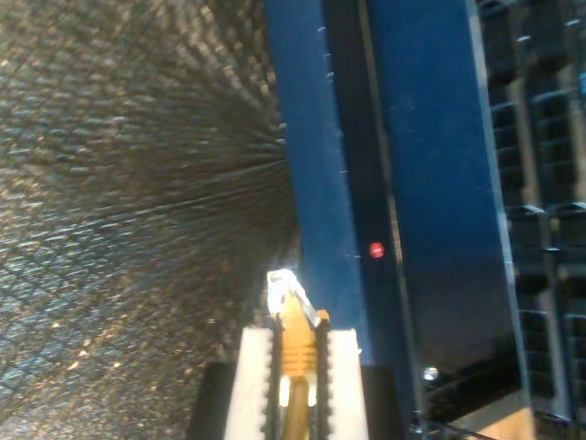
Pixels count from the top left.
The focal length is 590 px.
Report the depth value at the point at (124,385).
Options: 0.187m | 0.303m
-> 0.303m
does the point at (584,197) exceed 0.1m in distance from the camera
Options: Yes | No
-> Yes
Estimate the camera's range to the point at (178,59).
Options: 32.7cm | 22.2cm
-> 32.7cm
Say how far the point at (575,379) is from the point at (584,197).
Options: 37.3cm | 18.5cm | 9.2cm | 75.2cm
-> 9.2cm
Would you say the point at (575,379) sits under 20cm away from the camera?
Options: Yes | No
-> No
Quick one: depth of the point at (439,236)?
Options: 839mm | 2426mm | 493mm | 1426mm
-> 493mm
